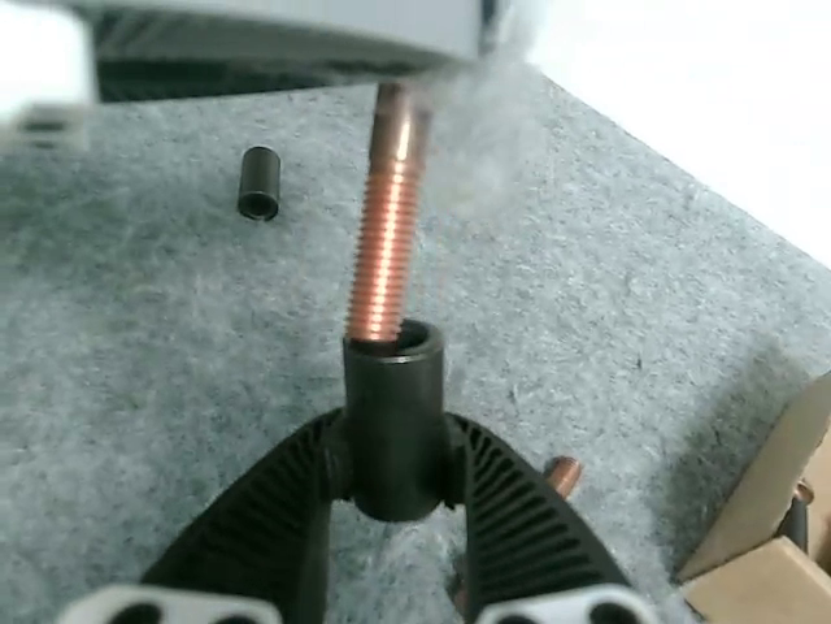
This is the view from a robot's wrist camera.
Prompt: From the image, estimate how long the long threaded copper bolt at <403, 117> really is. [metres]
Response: About 0.047 m.

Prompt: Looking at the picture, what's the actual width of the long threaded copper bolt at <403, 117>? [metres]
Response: About 0.010 m.

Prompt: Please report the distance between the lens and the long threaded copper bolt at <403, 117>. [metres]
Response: About 0.108 m.

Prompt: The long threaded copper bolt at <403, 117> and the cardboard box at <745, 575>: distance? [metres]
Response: About 0.173 m.

